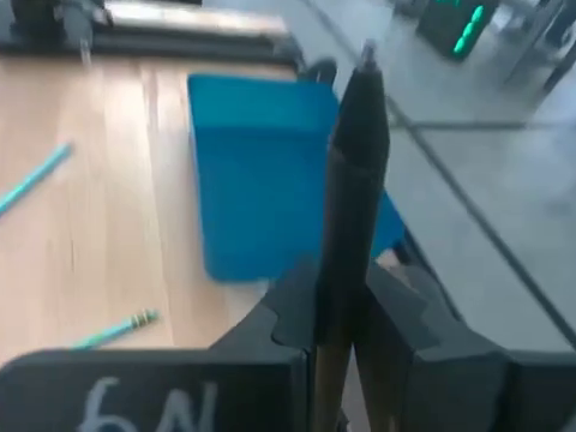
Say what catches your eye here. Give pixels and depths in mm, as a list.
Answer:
- black pen [353, 157]: 67 mm

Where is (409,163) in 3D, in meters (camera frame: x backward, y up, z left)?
(-2.011, 0.274, -0.637)

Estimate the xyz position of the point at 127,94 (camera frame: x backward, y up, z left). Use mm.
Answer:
(-502, 158, 208)

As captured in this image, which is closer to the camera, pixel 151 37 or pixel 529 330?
pixel 151 37

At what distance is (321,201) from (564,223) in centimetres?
205.9

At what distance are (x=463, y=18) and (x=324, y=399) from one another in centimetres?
341.4

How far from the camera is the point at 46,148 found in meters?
0.412

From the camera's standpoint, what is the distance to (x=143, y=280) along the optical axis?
338 mm

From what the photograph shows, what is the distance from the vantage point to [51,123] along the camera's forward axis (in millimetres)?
437

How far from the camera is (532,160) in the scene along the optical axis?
7.625 ft

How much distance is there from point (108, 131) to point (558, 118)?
10.848ft

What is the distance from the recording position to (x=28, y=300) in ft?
1.001

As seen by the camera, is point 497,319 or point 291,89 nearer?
point 291,89

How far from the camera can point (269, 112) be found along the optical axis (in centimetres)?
50.5

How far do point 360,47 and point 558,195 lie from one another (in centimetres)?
165.1

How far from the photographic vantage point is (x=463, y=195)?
193.2cm

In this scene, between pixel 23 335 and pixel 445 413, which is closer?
pixel 445 413

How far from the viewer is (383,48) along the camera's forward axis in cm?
291.3
